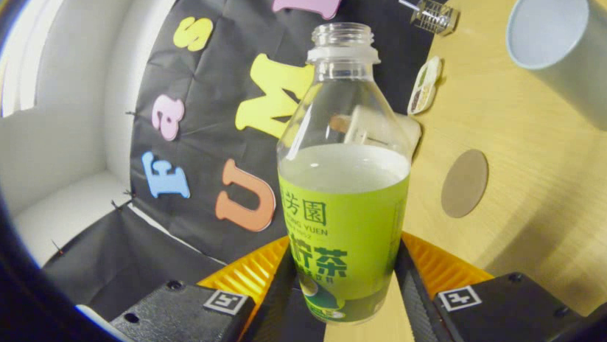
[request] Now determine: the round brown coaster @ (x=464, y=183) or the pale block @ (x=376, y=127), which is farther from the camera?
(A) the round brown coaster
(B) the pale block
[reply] (A) the round brown coaster
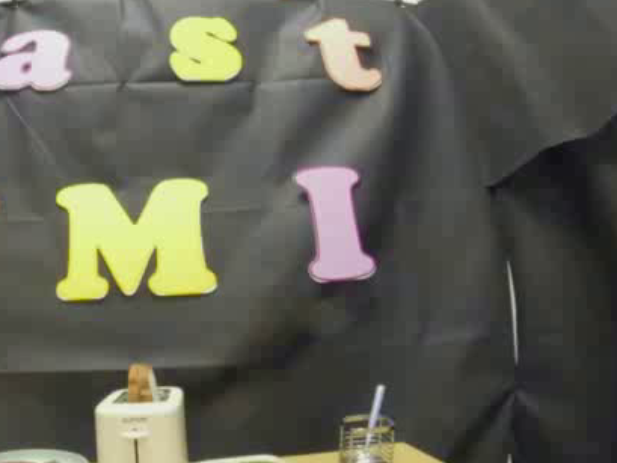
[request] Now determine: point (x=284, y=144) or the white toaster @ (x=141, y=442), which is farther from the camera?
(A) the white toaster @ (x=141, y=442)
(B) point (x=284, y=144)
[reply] (B) point (x=284, y=144)
